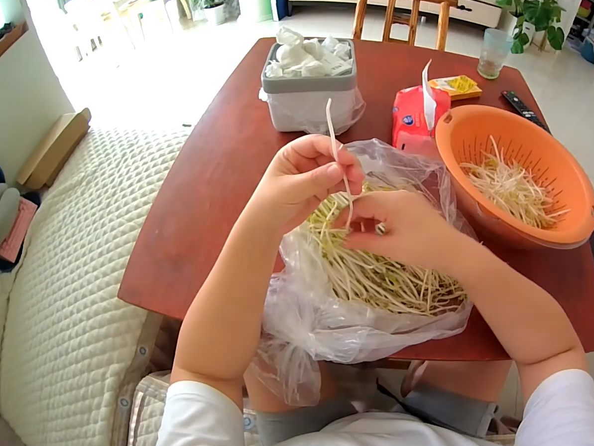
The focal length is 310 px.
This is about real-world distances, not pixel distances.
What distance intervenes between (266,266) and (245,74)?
0.540m

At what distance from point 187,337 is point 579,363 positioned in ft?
1.509

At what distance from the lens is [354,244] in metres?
0.293

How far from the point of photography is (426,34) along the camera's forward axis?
2181 mm

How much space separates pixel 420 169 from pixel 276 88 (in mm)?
253

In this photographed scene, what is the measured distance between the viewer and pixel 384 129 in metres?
0.531

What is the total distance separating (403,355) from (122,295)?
1.361 feet

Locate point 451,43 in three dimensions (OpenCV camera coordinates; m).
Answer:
(1.480, -1.862, 2.436)

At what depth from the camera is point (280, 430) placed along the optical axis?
0.436 m

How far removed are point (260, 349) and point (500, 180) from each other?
404 millimetres

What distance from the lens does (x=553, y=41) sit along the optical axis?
129.7 cm

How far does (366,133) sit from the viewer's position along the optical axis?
533 millimetres

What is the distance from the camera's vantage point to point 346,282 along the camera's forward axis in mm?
340

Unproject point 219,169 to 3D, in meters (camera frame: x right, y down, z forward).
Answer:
(-0.136, -0.091, 0.513)

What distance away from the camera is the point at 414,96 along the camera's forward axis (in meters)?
0.471

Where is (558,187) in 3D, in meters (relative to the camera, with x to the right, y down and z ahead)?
(0.419, -0.061, 0.359)

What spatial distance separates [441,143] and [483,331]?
246mm

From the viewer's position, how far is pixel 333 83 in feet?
1.401
